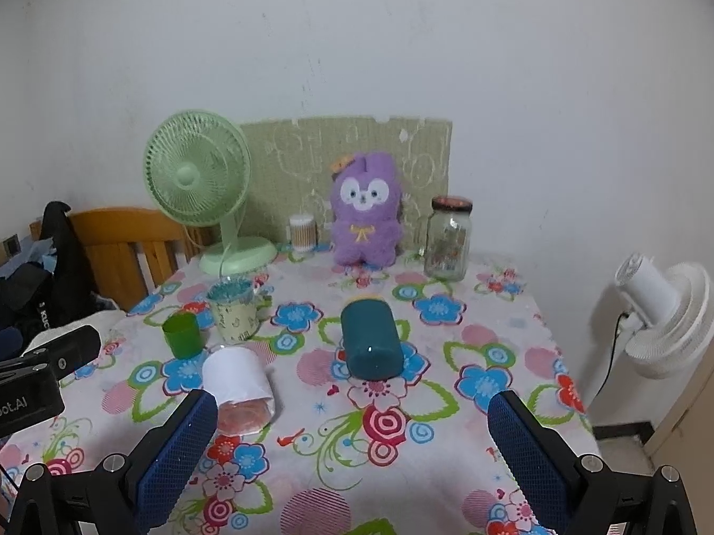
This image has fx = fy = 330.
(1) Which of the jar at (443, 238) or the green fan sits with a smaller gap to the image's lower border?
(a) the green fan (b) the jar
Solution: (b) the jar
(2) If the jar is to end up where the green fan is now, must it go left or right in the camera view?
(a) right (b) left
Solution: (b) left
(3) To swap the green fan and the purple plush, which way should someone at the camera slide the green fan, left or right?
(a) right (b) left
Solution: (a) right
